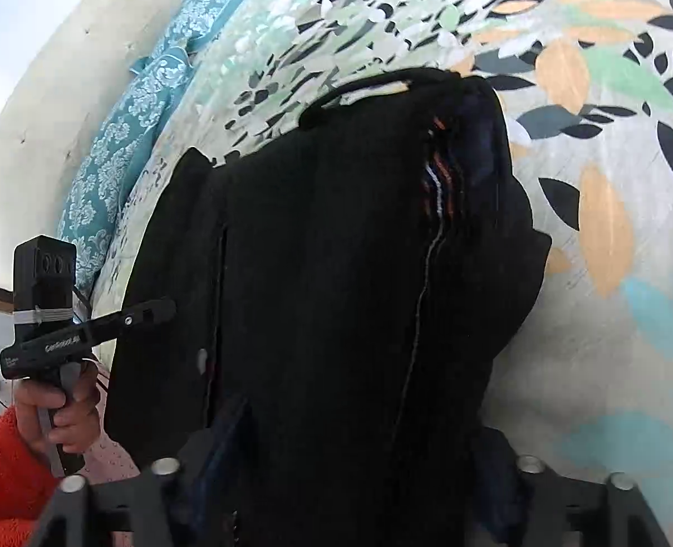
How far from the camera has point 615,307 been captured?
0.257 ft

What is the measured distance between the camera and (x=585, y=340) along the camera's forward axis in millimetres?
83

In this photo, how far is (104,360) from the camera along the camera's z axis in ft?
1.506

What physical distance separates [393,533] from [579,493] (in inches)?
2.24

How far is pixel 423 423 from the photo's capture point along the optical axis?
0.287ft

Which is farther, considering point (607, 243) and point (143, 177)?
point (143, 177)

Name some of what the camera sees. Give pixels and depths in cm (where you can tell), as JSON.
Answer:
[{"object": "teal patterned pillow", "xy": [150, 98], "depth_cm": 69.0}, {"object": "pants", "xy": [339, 315]}]

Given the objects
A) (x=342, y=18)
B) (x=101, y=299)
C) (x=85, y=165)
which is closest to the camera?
(x=342, y=18)

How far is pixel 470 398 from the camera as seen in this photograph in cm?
8.6

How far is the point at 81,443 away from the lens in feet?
0.696

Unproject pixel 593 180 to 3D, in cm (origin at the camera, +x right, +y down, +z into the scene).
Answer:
(9.0, -3.6, 9.3)

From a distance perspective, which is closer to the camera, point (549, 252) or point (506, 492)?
point (506, 492)

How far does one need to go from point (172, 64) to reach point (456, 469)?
94.0cm

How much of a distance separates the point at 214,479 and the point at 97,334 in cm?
18.2

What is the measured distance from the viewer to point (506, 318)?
0.304 ft

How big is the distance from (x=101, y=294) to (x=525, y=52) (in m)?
0.793

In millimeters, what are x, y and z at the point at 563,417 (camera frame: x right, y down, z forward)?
(68, 41, 79)

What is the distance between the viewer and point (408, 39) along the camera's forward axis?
7.80 inches
